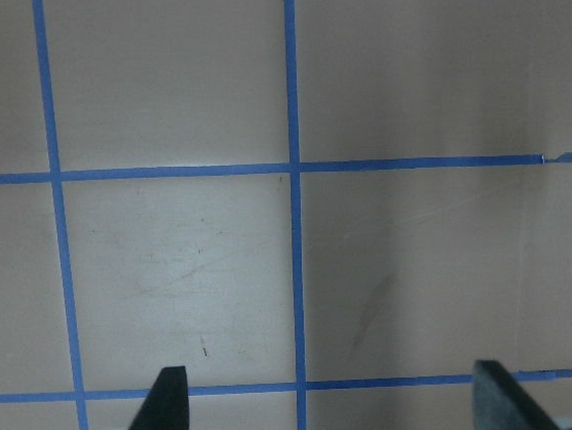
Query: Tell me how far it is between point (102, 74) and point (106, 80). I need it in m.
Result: 0.007 m
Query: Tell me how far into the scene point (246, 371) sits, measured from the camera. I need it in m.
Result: 0.507 m
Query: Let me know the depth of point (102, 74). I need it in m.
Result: 0.450 m
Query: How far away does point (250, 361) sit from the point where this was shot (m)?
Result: 0.505 m
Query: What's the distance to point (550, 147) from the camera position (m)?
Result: 0.468 m
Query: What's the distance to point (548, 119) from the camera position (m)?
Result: 0.463 m
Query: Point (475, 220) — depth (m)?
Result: 0.480 m
